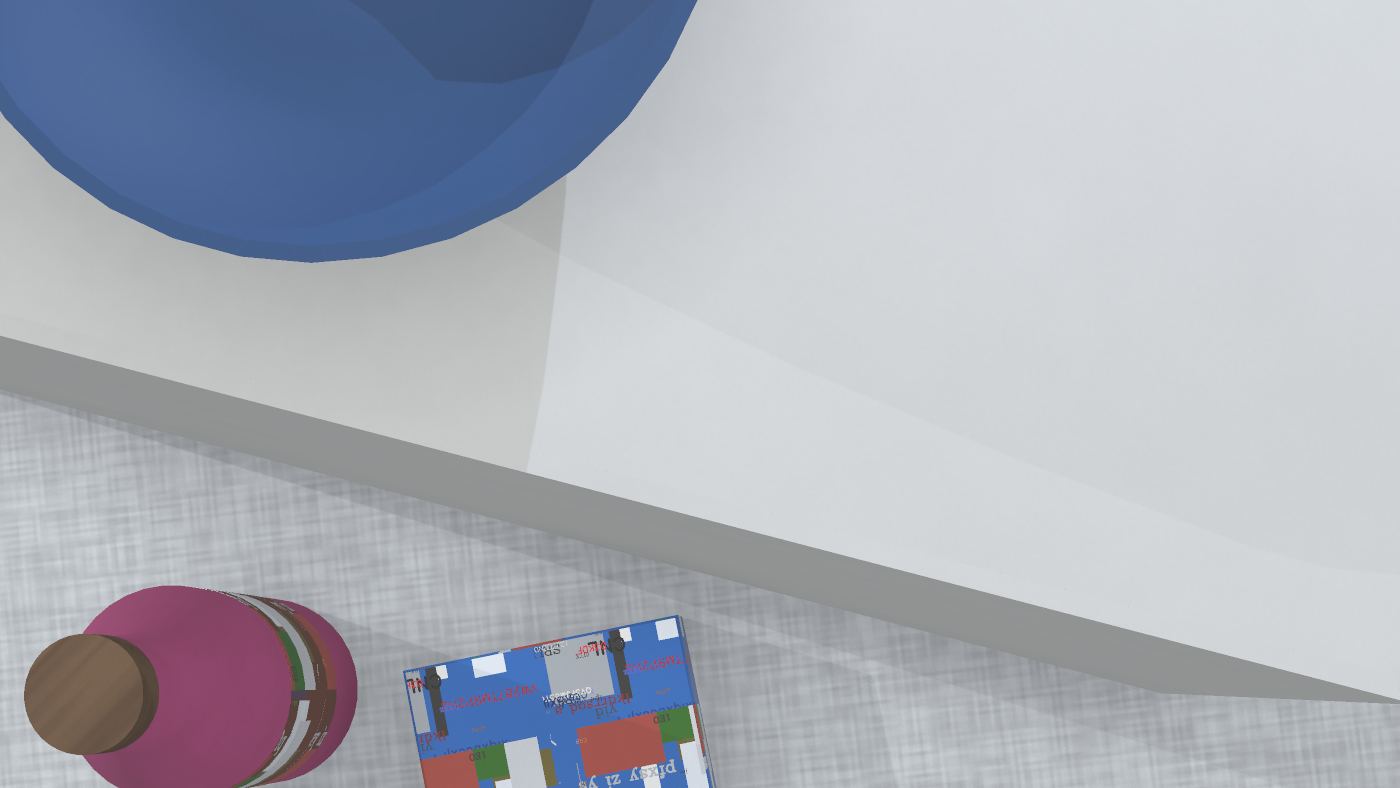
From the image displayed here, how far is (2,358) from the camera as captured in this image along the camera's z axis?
2.166 ft

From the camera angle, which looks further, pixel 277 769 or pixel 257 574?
pixel 257 574

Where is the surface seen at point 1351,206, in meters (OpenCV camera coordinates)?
(0.117, -0.034, 0.528)

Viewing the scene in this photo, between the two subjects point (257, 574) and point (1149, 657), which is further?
point (257, 574)

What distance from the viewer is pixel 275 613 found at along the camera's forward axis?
87.7cm

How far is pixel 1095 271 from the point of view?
0.53m

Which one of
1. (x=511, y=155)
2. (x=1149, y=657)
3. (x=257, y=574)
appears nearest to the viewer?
(x=511, y=155)

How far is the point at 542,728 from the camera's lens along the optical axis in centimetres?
92.4

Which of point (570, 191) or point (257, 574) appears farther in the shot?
point (257, 574)

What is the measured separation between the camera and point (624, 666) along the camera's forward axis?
92.4 cm

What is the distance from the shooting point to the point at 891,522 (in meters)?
0.53

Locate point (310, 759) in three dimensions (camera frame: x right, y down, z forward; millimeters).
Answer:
(-122, 115, 921)

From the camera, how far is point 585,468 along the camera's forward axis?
0.53m

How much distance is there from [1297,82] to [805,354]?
0.10 m

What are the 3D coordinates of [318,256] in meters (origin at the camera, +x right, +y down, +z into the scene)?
(-0.066, -0.024, 0.508)

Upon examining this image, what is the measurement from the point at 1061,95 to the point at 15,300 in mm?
195

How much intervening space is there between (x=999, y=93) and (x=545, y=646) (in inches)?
16.84

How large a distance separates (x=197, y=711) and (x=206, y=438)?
0.14m

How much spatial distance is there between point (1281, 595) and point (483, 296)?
15.3cm

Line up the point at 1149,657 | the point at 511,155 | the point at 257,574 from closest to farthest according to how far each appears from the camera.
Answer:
1. the point at 511,155
2. the point at 1149,657
3. the point at 257,574

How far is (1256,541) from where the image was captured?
20.60 inches

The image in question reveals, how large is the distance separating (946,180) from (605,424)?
76 millimetres

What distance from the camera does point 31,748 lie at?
96.1 cm
